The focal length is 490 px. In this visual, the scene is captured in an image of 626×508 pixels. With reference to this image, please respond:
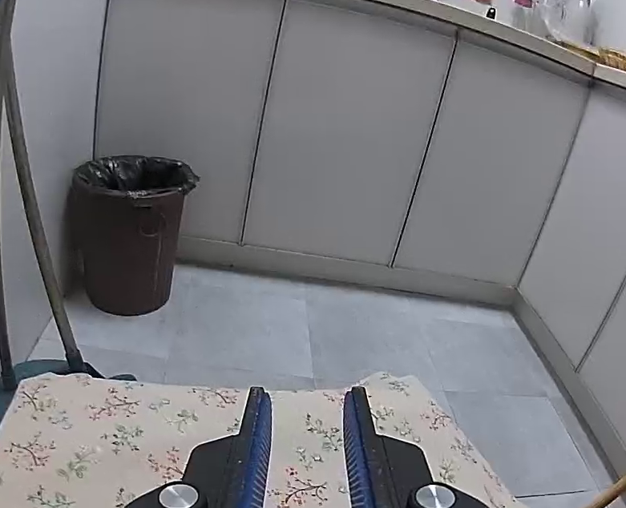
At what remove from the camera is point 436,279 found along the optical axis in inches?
53.92

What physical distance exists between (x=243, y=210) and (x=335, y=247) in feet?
0.854

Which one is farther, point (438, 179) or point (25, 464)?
point (438, 179)

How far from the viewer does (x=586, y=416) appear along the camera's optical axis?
995 mm

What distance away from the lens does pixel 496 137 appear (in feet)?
3.854

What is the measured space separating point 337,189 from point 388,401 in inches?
28.86

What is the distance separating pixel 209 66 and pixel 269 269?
554 millimetres

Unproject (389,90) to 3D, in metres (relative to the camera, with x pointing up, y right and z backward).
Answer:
(0.385, 0.178, -1.107)

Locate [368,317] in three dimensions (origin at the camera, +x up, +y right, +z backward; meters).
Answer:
(-0.163, 0.143, -1.263)

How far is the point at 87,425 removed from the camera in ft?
1.484

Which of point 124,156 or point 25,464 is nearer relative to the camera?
point 25,464

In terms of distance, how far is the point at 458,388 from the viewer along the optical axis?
1071 millimetres

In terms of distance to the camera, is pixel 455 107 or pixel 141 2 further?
pixel 455 107

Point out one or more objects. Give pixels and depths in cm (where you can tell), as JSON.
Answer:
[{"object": "floral tablecloth", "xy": [119, 441], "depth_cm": 44.1}, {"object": "light chopstick", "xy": [607, 493]}]

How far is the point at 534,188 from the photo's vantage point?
1.245 metres

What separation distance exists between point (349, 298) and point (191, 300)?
16.61 inches

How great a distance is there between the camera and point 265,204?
4.021 feet

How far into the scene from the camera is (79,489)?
383 mm
